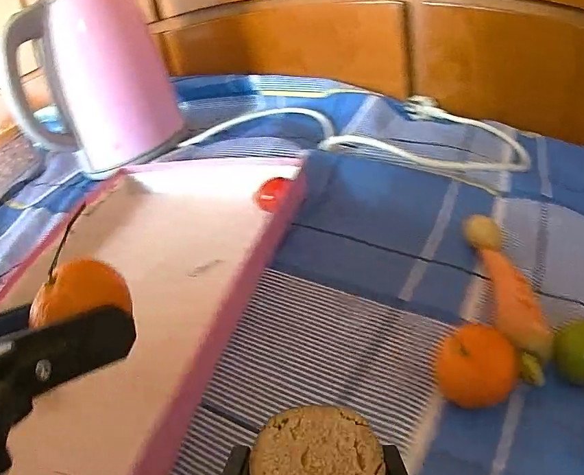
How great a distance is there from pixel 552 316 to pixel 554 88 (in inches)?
12.15

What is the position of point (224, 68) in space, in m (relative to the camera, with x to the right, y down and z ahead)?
(-0.098, -0.253, 0.585)

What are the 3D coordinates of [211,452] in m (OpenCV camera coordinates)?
(-0.037, 0.094, 0.168)

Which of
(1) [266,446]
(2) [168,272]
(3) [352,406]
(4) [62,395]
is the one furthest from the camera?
(2) [168,272]

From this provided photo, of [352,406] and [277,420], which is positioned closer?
[277,420]

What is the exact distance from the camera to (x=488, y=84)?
42.5 centimetres

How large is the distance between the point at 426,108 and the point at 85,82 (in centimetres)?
37.6

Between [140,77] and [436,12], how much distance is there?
32.9 cm

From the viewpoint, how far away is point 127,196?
0.388 meters

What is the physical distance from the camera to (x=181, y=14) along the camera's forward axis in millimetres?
565

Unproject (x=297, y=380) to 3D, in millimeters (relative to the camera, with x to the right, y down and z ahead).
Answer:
(3, 69, 197)

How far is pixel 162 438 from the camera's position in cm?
15.5

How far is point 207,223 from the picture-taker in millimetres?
326

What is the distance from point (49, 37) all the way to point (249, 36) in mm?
264

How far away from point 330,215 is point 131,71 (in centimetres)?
28.7

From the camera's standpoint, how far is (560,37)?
34.9 cm

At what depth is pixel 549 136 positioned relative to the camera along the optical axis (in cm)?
41.4

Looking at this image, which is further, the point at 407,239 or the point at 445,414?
the point at 407,239

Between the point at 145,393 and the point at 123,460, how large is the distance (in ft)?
0.130

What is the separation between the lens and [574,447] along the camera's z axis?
0.143 meters

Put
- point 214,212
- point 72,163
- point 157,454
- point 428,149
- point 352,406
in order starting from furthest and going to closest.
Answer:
1. point 72,163
2. point 428,149
3. point 214,212
4. point 352,406
5. point 157,454

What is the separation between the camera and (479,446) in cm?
15.4

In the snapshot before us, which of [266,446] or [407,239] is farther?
[407,239]
